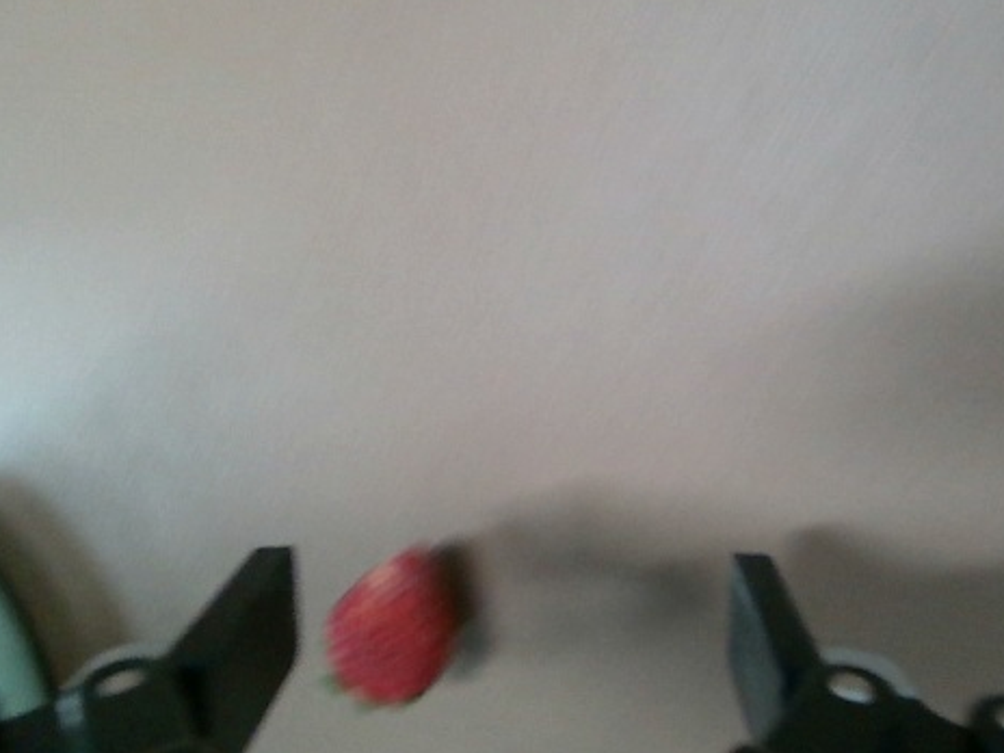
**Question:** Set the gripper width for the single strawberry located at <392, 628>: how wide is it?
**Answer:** 1.3 inches

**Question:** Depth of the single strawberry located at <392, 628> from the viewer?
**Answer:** 8.1 inches

